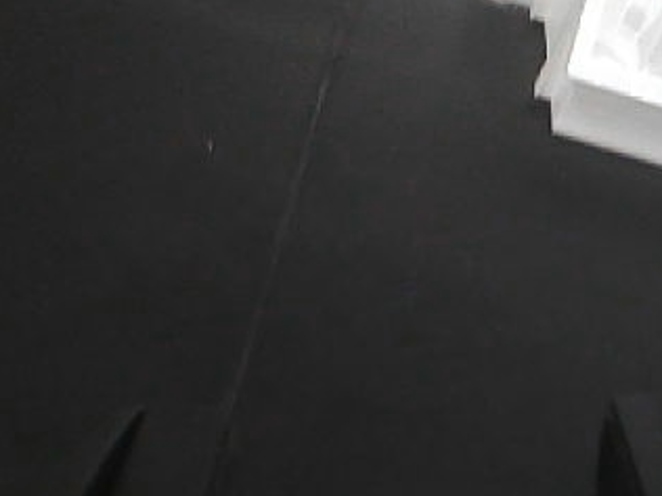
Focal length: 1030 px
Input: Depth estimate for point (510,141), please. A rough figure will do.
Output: 66 centimetres
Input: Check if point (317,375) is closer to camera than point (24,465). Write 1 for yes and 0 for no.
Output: 0
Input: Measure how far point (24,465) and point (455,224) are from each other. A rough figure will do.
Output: 27 centimetres
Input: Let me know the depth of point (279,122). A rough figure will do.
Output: 60 centimetres
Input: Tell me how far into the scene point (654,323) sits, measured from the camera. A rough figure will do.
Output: 54 centimetres
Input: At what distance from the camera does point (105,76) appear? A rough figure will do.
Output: 60 centimetres
